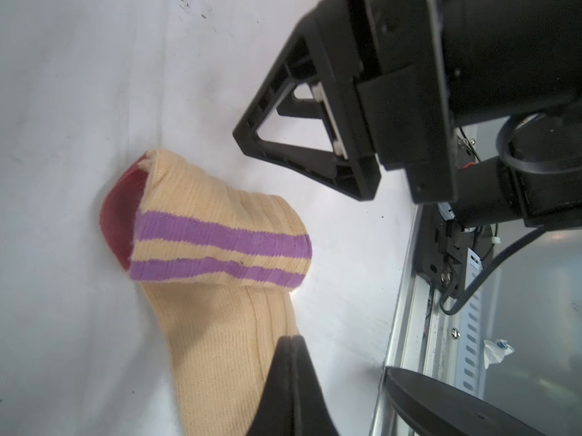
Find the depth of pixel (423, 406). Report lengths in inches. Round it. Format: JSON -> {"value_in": 6}
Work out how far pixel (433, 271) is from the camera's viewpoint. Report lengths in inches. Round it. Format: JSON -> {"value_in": 10}
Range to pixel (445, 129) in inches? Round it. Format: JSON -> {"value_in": 3}
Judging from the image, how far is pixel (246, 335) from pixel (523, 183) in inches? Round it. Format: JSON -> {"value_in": 10}
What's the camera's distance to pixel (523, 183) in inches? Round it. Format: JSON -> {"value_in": 8}
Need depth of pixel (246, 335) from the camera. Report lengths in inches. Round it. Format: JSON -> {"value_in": 6}
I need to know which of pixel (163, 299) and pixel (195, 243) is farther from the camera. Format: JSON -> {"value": "pixel (163, 299)"}
